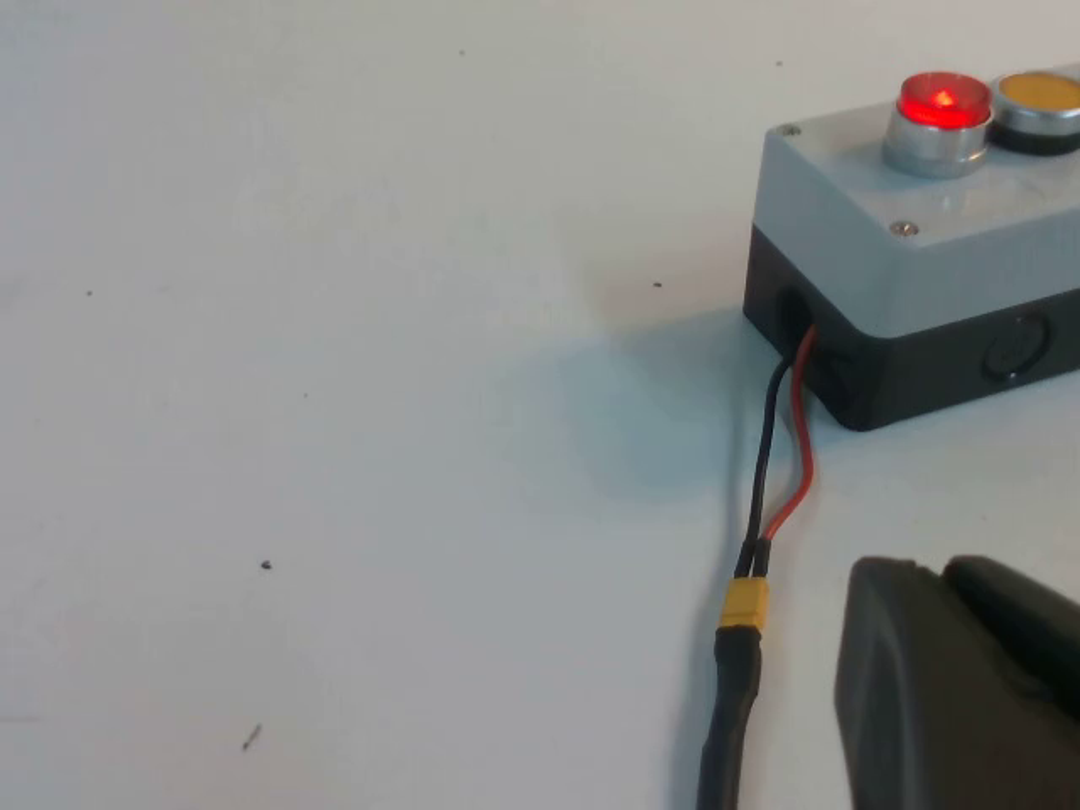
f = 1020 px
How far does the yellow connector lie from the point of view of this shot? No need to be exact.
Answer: about 0.26 m
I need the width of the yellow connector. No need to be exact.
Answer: about 0.01 m
